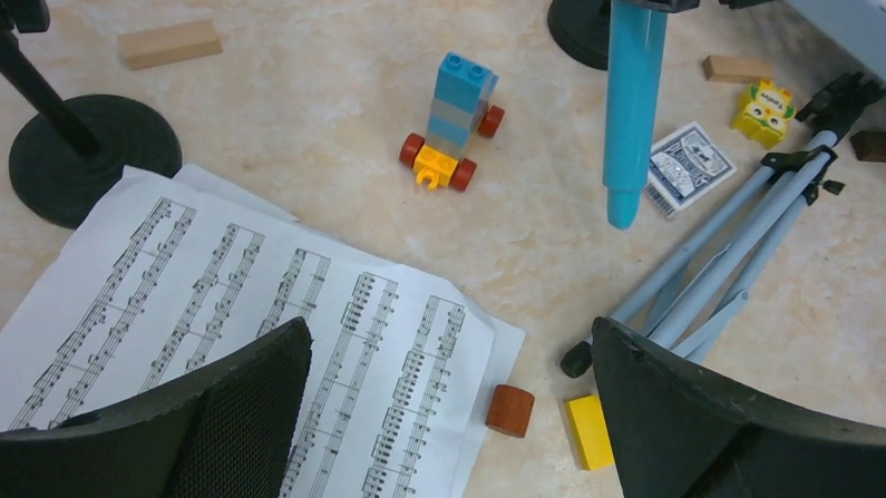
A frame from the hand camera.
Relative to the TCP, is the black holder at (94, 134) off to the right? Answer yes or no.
no
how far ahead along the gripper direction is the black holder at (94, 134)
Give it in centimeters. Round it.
22 cm
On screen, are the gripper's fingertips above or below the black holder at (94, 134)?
below
